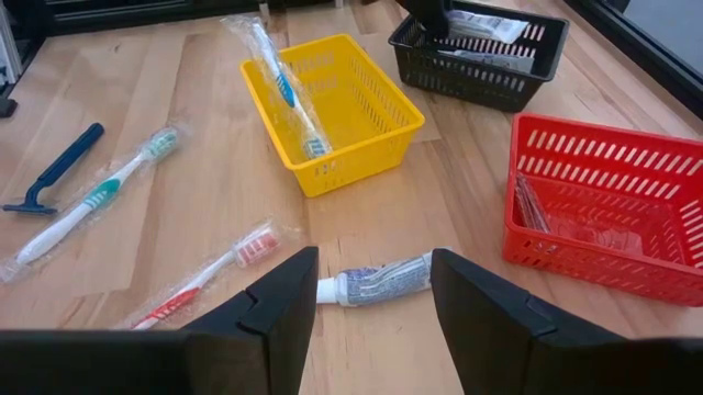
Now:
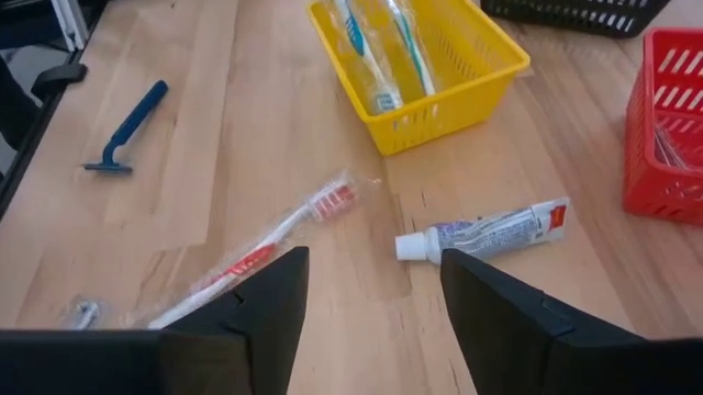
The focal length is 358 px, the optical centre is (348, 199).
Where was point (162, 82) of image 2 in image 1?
[98, 125]
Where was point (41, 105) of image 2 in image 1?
out of view
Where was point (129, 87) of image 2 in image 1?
[62, 127]
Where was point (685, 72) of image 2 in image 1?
[546, 148]
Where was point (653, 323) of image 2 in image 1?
hidden
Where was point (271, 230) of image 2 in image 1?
[195, 276]
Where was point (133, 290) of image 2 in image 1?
hidden
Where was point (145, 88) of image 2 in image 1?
[80, 129]
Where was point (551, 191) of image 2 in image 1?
[447, 241]
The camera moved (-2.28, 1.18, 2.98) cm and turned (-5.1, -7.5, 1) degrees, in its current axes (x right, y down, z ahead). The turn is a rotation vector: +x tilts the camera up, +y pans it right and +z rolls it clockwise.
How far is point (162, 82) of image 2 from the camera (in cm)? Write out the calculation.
In image 1: (98, 125)
Lens distortion: small
Without the rotation = (98, 125) rotated by (5.1, 7.5, -1) degrees = (157, 102)
Shift in y = 102 − 82 = 20 px
Pixels from centre = 102 − 199 = -97 px
Depth = (focal length × move down − pixels from centre × move ahead) ÷ shift = (358 × 1.18 − (-97) × 2.98) ÷ 20 = (422.44 − (-289.06)) ÷ 20 = 711.5 ÷ 20 = 35.6 cm
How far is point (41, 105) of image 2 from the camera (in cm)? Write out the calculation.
In image 1: out of view, so can't triangulate
Estimated depth ≈ 40.3 cm
